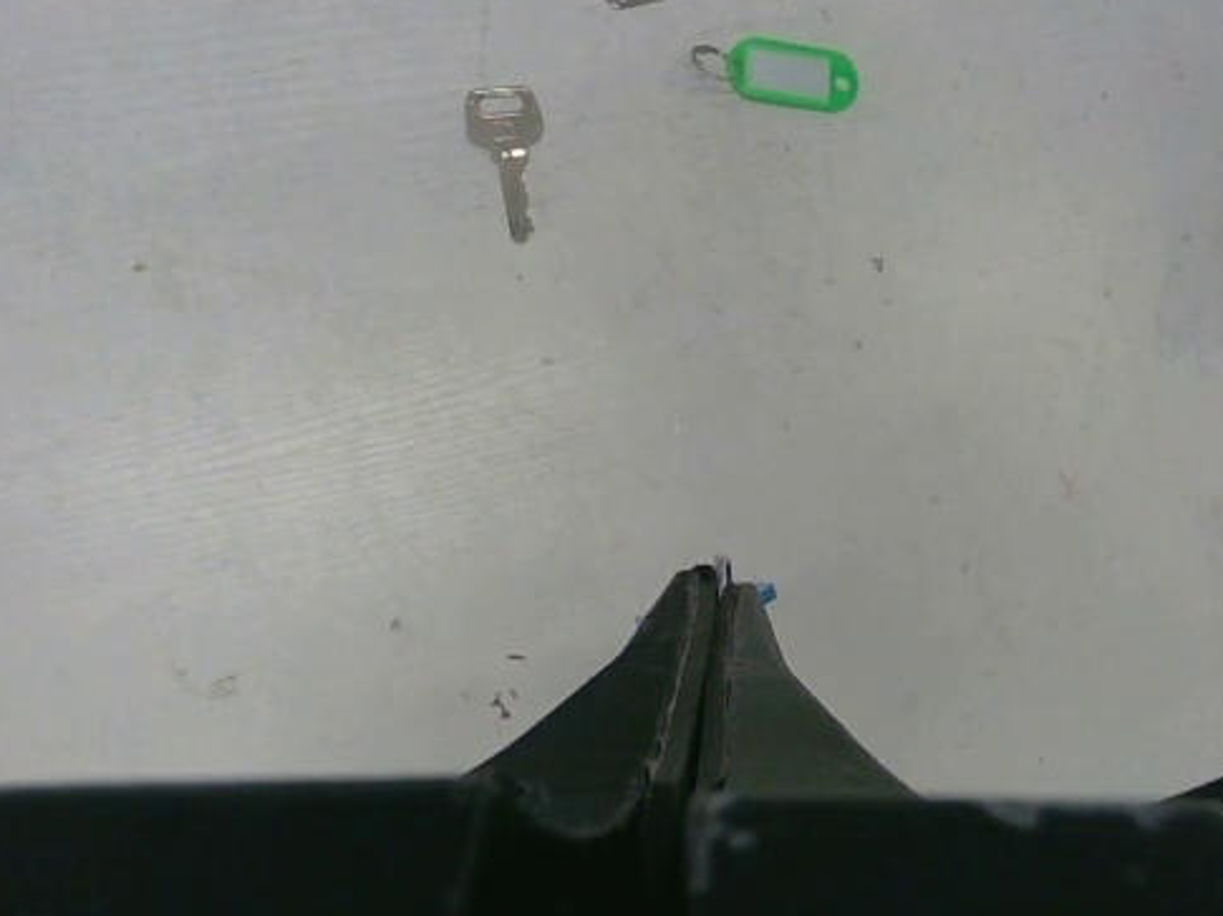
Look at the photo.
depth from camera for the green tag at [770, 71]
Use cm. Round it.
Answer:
35 cm
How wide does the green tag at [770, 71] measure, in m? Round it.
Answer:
0.02 m
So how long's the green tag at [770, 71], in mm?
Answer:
48 mm
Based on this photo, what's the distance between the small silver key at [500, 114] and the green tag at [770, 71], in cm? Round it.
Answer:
10 cm
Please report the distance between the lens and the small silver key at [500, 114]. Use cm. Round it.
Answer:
33 cm
